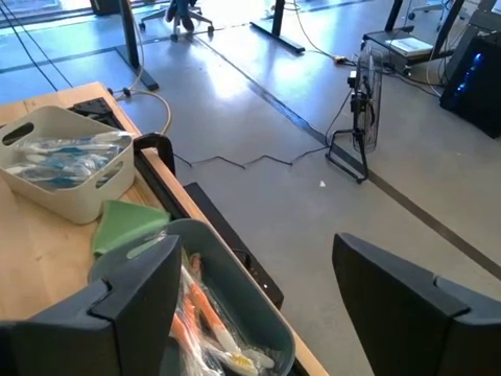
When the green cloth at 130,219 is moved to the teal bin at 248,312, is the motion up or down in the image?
down

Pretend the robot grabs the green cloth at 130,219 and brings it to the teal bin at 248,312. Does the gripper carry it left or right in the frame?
right

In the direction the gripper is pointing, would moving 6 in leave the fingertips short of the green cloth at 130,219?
yes

